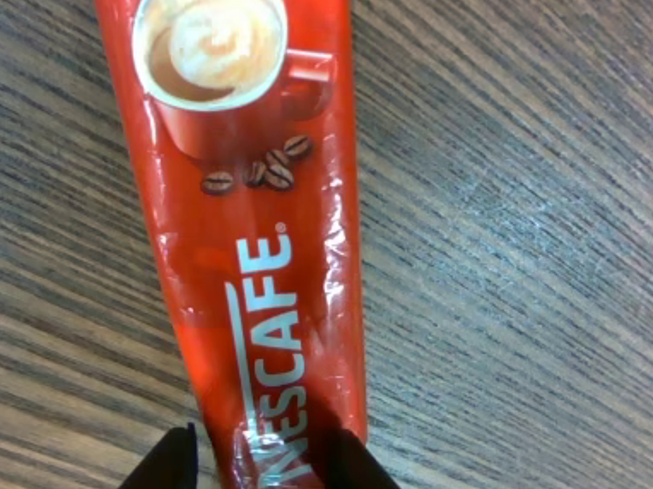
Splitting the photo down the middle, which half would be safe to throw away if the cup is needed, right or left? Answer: right
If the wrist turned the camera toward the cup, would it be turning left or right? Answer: left
